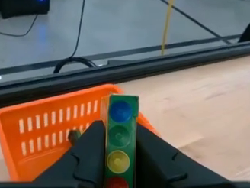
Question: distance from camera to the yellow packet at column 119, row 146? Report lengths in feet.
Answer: Close to 0.3 feet.

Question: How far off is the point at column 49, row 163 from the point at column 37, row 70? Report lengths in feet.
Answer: roughly 5.1 feet

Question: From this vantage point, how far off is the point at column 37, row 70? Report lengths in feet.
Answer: 5.4 feet from the camera.

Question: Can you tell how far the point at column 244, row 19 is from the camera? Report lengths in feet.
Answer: Approximately 11.0 feet.

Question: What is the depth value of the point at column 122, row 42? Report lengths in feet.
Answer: It's roughly 7.2 feet from the lens.

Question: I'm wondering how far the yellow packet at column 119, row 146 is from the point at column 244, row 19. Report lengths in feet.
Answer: 12.3 feet

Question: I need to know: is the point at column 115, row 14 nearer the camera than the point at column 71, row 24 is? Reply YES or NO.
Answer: NO

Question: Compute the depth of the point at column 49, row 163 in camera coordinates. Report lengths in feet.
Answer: The camera is 0.7 feet from the point at column 49, row 163.

